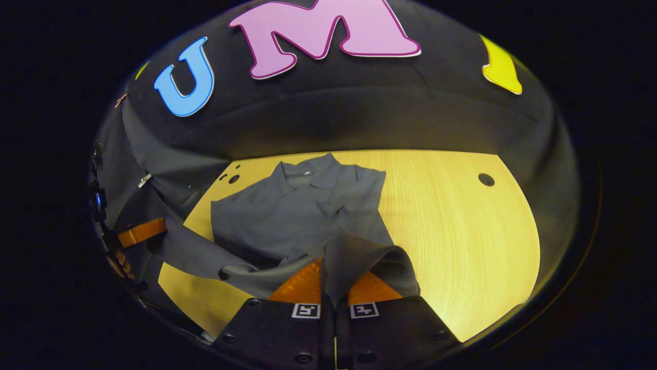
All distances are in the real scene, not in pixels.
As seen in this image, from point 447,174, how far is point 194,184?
3.494 ft

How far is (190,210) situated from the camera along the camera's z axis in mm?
683

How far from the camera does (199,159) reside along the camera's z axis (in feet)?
1.953

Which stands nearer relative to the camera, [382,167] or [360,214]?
[360,214]

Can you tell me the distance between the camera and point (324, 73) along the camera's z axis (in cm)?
25.3

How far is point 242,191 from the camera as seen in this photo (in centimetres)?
46.4

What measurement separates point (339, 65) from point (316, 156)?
335 millimetres

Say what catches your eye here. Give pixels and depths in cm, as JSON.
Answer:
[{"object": "table", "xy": [461, 225], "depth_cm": 24.3}]

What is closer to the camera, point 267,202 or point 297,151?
point 267,202

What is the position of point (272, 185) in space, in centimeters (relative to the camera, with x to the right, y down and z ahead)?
(-16.4, -1.1, 45.2)

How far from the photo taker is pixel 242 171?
593 mm

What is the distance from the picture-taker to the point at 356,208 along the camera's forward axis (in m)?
0.318

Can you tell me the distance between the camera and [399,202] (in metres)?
0.334

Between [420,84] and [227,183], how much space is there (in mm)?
709

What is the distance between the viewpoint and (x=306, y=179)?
44.2 cm

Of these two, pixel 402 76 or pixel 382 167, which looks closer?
pixel 402 76

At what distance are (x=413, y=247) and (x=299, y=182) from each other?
331 mm

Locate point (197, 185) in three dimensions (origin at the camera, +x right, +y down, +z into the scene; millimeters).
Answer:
(-699, -21, 665)
